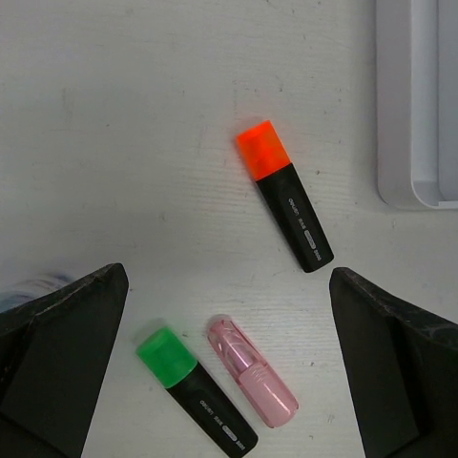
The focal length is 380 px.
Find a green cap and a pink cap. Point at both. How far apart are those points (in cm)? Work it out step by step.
Green cap: at (163, 352), depth ≈ 23.8 cm
Pink cap: at (271, 398), depth ≈ 25.3 cm
Offset in the image plane ≈ 7.9 cm
Depth offset = 25.3 - 23.8 = 1.5 cm
Straight-line distance = √(offset in the image plane² + depth offset²) = √(7.9² + 1.5²) = 8.0 cm
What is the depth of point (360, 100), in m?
0.266
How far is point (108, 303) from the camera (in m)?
0.132
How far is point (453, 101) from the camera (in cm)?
26.1
